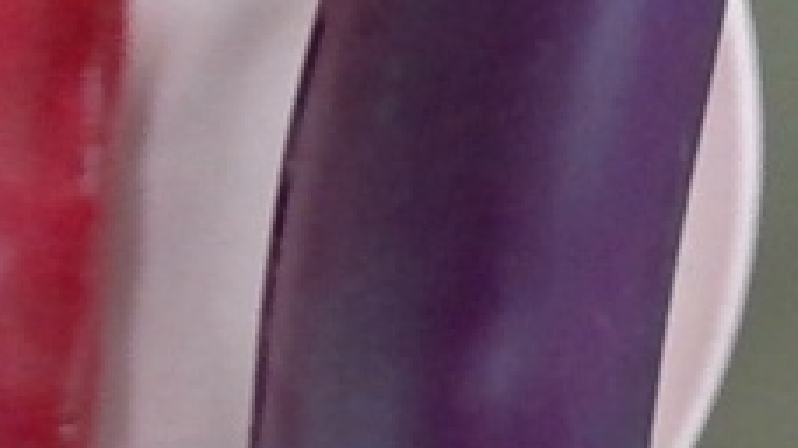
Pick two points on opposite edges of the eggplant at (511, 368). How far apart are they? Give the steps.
Actual span ≈ 3.3 cm
Opposite edges: (265, 332), (656, 390)
Span in the image = sqrt((656 - 265)^2 + (390 - 332)^2) = 395 px
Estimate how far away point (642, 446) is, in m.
0.118
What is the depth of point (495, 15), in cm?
10.1
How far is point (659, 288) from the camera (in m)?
0.114
